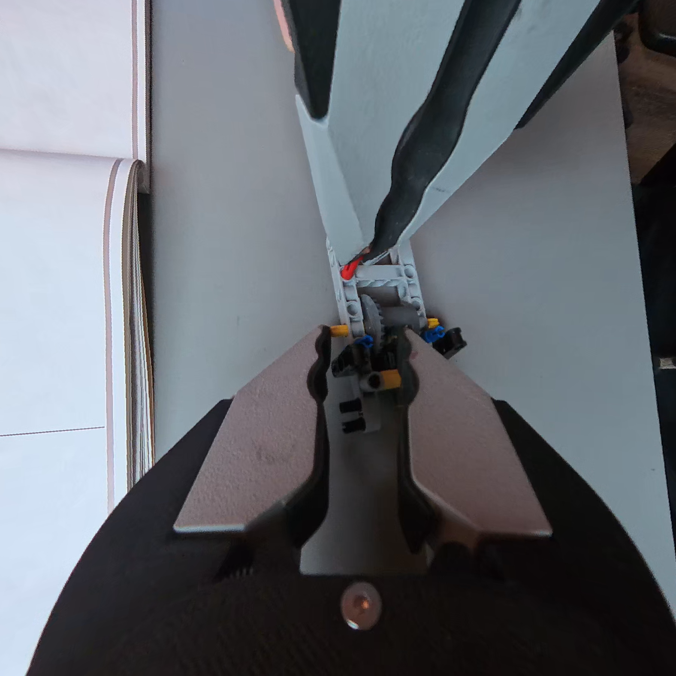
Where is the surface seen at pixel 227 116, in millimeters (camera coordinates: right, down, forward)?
(-54, -111, 190)

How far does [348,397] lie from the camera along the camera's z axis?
0.156 meters

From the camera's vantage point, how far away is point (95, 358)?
0.464 ft

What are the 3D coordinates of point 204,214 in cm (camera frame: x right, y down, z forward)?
(-6.2, -5.7, 17.5)

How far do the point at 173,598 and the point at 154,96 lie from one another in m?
0.220

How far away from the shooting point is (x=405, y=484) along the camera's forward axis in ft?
0.234

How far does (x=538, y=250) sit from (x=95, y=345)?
0.218 m

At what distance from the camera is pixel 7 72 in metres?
0.180

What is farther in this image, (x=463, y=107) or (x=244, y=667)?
(x=463, y=107)

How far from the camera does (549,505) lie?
6.2 centimetres

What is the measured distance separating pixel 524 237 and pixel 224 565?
8.05 inches

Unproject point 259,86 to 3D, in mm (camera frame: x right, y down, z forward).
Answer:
(-39, -132, 198)

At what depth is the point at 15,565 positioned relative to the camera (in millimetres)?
126

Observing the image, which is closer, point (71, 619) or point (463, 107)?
point (71, 619)

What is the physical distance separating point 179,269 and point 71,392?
6.5 cm

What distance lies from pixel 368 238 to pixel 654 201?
291 millimetres

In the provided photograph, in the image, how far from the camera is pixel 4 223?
0.495 ft

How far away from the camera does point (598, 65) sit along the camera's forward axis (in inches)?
9.08

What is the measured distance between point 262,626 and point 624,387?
0.207m

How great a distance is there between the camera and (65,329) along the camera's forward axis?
14.3 centimetres
